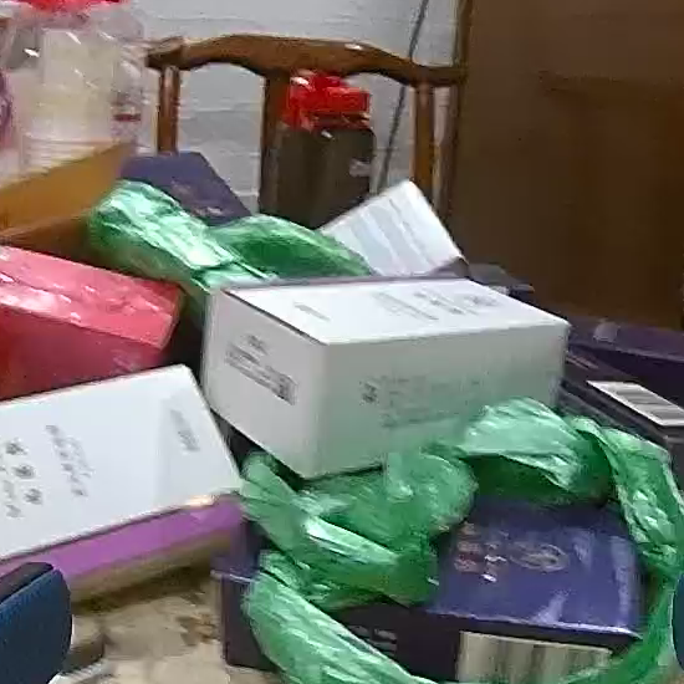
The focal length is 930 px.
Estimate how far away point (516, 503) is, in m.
0.291
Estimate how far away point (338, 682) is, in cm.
21.9
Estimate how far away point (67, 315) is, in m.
0.330
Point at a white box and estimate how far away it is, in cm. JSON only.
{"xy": [332, 373], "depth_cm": 27.2}
